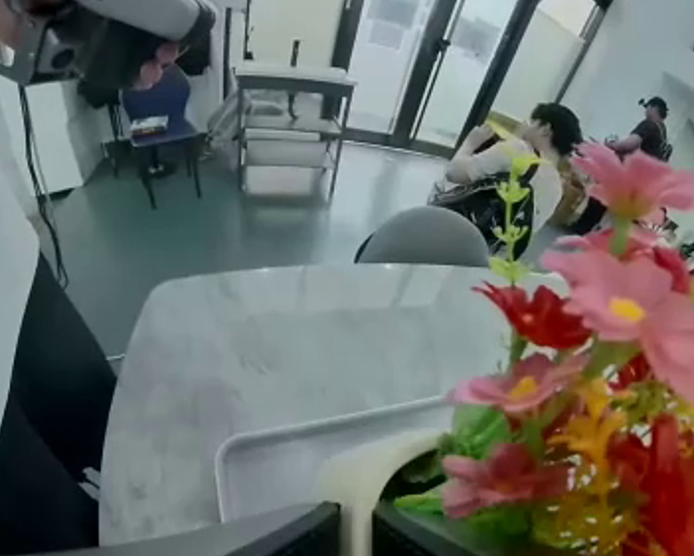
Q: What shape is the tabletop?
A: It is roughly rectangular with rounded corners.
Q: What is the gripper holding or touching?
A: The gripper's jaws are at the cream pot with the flowers in it.
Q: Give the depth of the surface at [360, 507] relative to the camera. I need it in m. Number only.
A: 0.09
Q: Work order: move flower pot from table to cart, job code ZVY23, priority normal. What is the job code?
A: ZVY23
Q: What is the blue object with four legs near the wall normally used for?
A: sitting on
